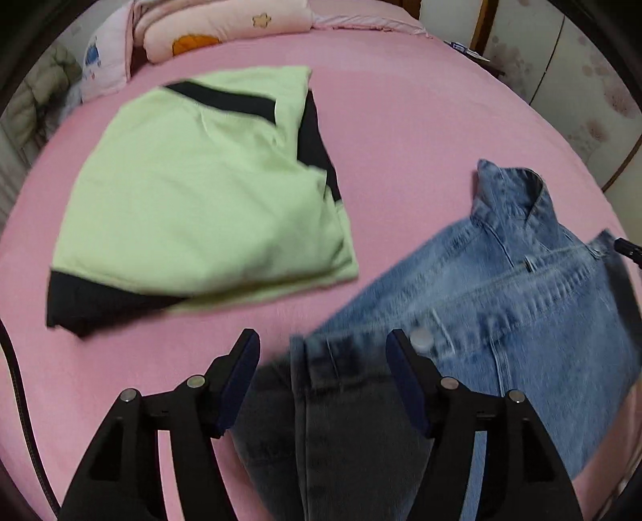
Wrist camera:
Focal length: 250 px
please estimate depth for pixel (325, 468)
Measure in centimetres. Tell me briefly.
Pixel (325, 468) is at a depth of 11.1 cm.
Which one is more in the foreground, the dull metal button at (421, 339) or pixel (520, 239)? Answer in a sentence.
From the camera's viewpoint, the closer of the dull metal button at (421, 339) and pixel (520, 239) is the dull metal button at (421, 339).
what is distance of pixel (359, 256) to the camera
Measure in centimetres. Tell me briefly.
Pixel (359, 256) has a depth from the camera of 19.3 cm.
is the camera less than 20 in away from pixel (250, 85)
Yep.
